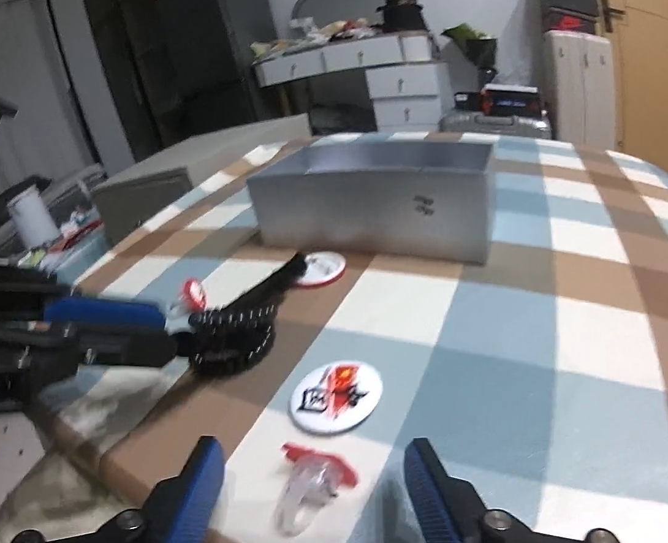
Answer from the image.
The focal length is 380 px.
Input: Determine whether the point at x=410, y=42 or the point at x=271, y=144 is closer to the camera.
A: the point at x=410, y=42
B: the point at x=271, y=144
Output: B
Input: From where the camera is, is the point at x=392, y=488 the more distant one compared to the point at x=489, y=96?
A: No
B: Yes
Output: A
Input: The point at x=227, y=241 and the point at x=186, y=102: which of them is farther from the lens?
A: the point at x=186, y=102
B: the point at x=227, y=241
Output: A
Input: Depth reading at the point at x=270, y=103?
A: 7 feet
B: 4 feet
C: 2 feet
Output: A
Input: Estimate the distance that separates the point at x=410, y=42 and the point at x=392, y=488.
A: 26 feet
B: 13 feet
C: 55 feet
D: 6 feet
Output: D
